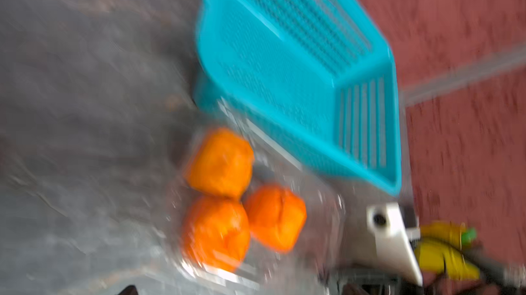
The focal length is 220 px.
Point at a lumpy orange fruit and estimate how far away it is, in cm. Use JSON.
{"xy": [218, 173], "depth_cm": 21.2}
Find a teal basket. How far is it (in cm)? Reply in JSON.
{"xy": [296, 56], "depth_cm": 39.5}
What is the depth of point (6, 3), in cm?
17.9
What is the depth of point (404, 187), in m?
0.614
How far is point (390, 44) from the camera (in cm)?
58.7
